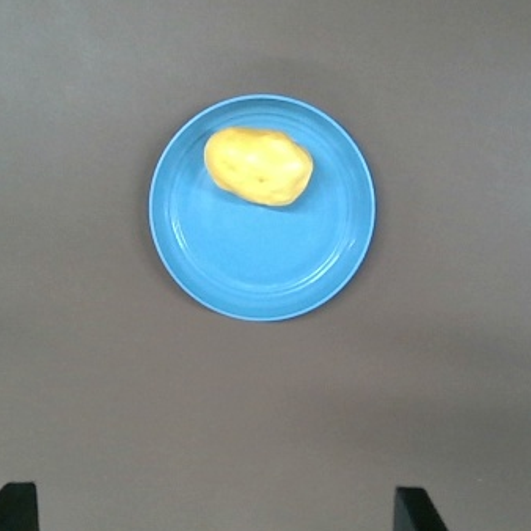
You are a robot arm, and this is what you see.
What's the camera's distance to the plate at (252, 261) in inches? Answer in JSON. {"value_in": 21.8}
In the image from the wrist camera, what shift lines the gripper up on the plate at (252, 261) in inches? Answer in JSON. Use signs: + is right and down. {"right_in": 0.2, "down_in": -1.2}
